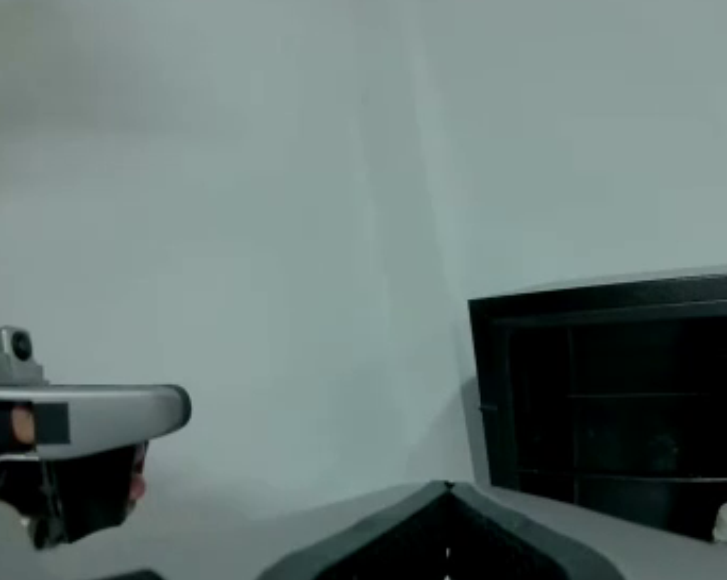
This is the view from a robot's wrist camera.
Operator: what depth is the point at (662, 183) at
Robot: 38.8 cm.
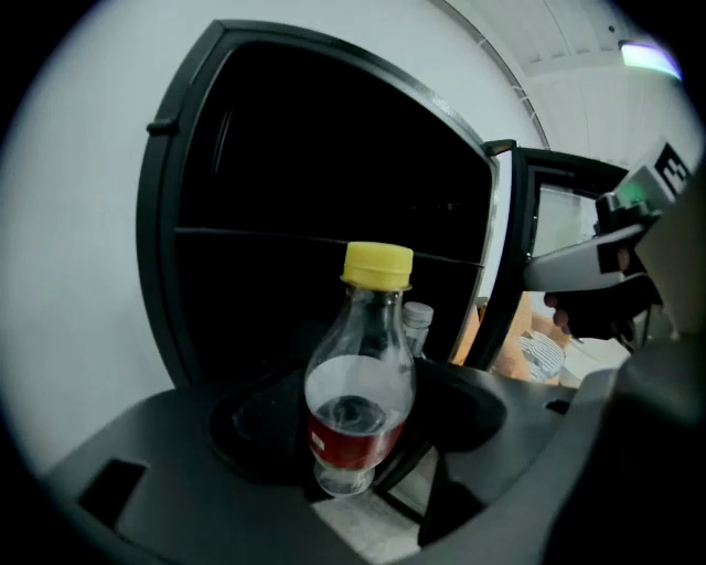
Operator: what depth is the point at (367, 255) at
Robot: 6.2 cm.
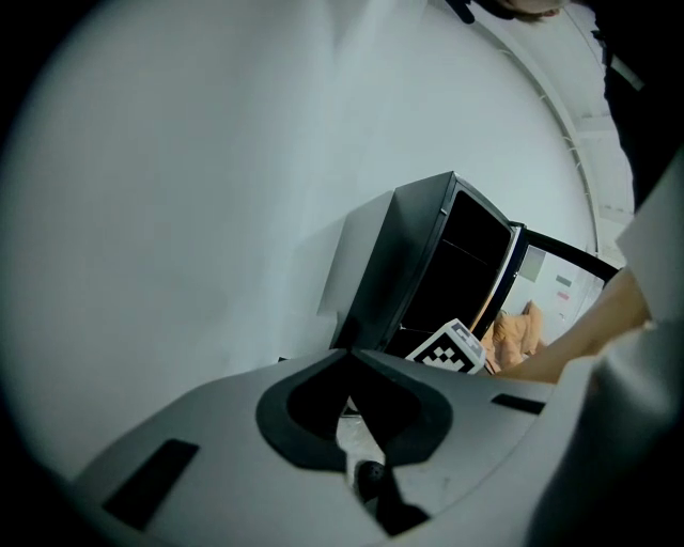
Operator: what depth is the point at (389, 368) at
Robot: 7.7 cm.
